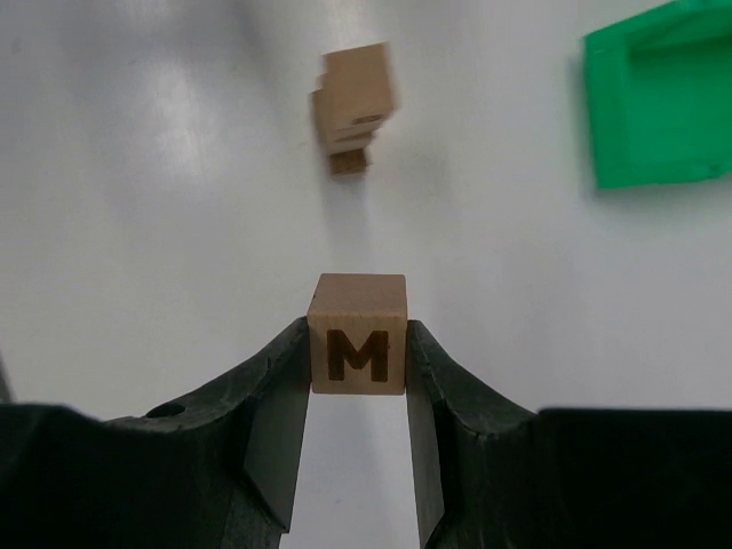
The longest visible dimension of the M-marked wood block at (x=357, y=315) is 4.0 cm.
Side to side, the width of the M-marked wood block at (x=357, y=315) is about 2.8 cm.
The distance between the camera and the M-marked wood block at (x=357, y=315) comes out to 12.9 cm.
